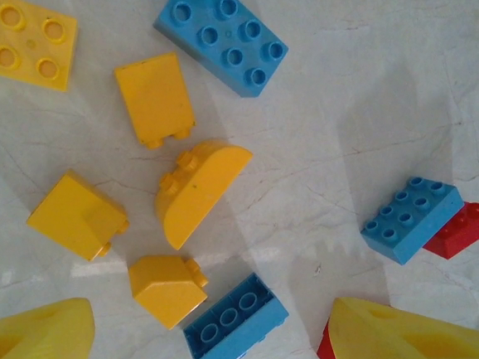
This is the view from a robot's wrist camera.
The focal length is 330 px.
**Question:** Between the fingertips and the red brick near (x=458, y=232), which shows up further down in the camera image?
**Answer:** the fingertips

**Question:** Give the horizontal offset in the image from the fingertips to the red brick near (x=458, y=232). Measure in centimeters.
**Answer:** right 18.1

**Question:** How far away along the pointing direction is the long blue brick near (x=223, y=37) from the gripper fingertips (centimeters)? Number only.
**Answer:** 10.9

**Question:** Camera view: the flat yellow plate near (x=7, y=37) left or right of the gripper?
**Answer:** left

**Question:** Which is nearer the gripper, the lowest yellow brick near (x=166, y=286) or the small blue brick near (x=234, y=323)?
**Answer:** lowest yellow brick

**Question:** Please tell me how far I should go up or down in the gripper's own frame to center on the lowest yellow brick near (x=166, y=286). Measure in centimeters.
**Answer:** down 4.8

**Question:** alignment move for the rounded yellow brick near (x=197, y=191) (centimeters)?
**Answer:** left 0.6; up 0.1

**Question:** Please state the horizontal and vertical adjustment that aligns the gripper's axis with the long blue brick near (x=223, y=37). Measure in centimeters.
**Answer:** right 0.6; up 7.0

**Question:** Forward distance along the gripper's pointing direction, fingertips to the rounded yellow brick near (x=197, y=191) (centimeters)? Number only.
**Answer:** 8.0

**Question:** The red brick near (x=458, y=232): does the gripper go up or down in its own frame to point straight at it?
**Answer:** down

